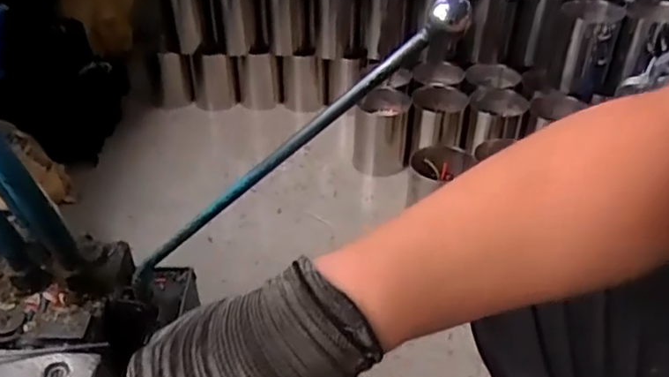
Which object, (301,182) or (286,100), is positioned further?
(286,100)

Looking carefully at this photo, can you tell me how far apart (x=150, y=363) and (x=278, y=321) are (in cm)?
6.6

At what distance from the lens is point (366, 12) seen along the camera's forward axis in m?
1.51

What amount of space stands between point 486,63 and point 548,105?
0.691 ft

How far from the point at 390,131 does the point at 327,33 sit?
330 millimetres

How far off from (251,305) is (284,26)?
51.39 inches

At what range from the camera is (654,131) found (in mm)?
351

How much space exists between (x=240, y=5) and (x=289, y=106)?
0.30m

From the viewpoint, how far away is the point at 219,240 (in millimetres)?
1271

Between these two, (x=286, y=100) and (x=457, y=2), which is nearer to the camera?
(x=457, y=2)

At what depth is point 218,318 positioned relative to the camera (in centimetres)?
30.9

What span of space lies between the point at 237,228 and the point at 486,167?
3.181ft

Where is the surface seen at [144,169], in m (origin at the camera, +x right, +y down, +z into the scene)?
(-0.432, -0.042, 1.395)

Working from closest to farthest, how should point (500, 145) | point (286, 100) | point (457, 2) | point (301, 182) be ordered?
point (457, 2)
point (500, 145)
point (301, 182)
point (286, 100)

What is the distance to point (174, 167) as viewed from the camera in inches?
56.09

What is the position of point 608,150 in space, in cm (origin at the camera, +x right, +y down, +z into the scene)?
(14.5, -2.0, 34.6)

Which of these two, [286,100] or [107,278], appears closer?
[107,278]

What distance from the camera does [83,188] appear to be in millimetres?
1295

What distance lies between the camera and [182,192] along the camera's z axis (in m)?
1.39

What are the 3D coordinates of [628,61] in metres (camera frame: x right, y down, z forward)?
(0.622, -0.268, 1.400)

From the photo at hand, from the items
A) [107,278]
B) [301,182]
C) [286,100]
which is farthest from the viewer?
[286,100]

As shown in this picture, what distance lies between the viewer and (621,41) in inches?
54.32

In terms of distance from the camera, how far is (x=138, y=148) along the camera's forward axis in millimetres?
1452
